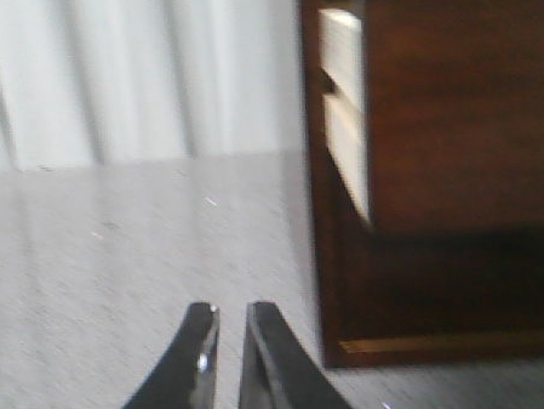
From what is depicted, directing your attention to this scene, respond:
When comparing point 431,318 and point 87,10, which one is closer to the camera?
point 431,318

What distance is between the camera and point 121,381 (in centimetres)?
32.6

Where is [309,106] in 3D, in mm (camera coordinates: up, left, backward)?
(45, -17, -275)

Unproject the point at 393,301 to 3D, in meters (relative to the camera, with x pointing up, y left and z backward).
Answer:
(-0.049, -0.061, -0.310)

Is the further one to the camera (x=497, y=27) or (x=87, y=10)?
(x=87, y=10)

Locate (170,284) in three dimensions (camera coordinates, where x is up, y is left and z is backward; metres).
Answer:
(-0.058, 0.074, -0.435)

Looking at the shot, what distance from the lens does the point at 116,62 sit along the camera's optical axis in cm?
75.4

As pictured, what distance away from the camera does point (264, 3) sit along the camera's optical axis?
2.473 ft

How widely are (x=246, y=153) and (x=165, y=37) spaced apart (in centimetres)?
18.7

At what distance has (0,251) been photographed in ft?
1.705

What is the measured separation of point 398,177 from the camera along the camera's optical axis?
183 mm

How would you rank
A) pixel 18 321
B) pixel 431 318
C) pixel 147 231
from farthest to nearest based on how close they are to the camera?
1. pixel 147 231
2. pixel 18 321
3. pixel 431 318

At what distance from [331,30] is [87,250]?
33.8 cm

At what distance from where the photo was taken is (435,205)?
0.185 metres

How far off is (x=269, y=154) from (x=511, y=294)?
0.507m

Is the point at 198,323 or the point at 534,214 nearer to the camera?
the point at 198,323

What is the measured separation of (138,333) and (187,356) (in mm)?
296

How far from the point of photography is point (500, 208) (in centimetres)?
18.5

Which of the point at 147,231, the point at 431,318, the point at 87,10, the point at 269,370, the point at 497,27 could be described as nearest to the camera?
the point at 269,370

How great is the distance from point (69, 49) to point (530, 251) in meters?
0.638

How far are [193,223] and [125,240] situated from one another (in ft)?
0.220

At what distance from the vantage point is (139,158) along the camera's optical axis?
2.630 ft

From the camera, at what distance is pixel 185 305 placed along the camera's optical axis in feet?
1.323
